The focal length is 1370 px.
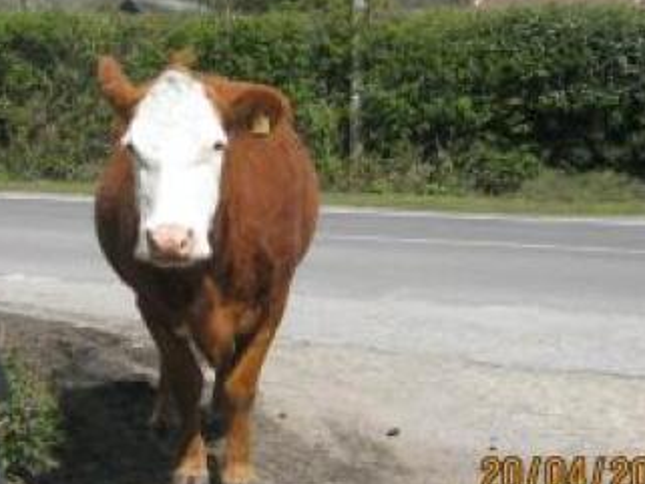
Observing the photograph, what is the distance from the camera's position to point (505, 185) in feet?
71.1

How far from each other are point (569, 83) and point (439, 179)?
8.23 ft

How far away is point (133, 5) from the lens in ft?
144

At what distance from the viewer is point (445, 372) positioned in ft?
28.0

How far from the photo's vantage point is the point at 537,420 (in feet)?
24.4

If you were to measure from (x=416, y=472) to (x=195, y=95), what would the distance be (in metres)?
2.38

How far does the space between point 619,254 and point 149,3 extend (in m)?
33.9

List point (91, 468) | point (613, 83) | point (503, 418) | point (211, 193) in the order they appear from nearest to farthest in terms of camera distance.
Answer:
point (211, 193), point (91, 468), point (503, 418), point (613, 83)

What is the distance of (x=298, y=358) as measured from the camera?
8791 millimetres

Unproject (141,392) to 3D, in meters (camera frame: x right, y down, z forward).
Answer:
(-0.99, 0.83, 7.48)

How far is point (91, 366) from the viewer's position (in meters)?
7.81

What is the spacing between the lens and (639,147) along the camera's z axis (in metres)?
21.4

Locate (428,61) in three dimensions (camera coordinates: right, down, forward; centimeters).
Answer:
(170, -290, 2206)

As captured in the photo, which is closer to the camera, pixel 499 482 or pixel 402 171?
pixel 499 482

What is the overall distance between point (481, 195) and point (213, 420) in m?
14.8

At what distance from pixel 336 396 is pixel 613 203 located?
13321mm

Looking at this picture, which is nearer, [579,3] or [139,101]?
[139,101]

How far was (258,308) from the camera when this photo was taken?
5.71 m

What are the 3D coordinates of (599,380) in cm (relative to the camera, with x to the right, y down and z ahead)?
(164, 82, 835)

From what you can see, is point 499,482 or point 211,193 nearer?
point 211,193

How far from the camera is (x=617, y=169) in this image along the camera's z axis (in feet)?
70.9

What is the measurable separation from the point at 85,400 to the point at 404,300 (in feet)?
14.9

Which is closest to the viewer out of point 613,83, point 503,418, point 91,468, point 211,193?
point 211,193
